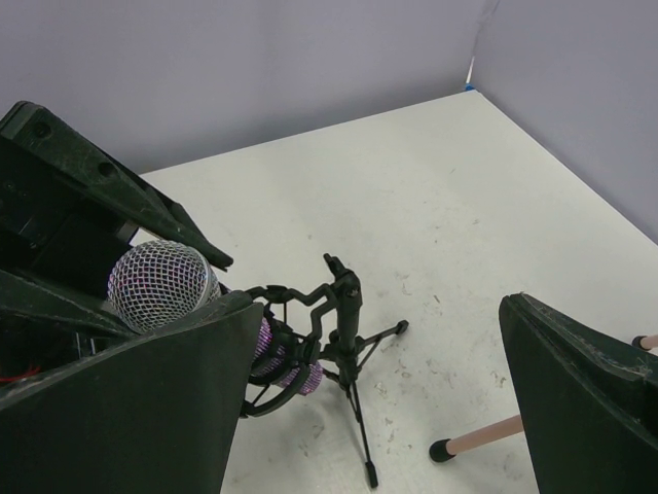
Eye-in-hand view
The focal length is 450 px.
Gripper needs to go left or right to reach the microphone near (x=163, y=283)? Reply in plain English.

In this image, the microphone near (x=163, y=283) sits on the gripper's left.

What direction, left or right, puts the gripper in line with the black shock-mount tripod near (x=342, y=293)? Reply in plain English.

To center on the black shock-mount tripod near (x=342, y=293), the arm must translate left.

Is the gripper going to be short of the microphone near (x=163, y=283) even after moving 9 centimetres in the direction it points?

No.

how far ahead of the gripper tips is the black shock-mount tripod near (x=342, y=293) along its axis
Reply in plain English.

Along the gripper's pointing direction, the black shock-mount tripod near (x=342, y=293) lies ahead of the fingertips by 10.8 centimetres.

